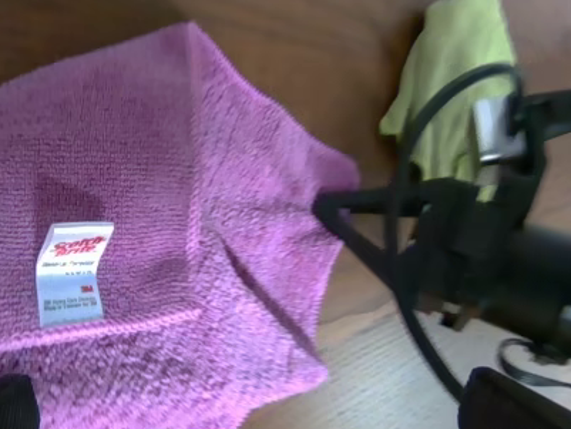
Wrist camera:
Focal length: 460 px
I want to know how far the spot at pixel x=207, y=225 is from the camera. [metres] 0.177 metres
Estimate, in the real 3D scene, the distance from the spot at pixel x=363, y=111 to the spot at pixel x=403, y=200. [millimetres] 97 millimetres
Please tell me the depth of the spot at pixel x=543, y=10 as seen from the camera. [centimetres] 58.5 centimetres
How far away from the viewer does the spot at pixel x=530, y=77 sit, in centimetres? 55.2 centimetres
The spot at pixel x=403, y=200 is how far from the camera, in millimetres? 256 millimetres
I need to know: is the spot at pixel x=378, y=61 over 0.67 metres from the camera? no
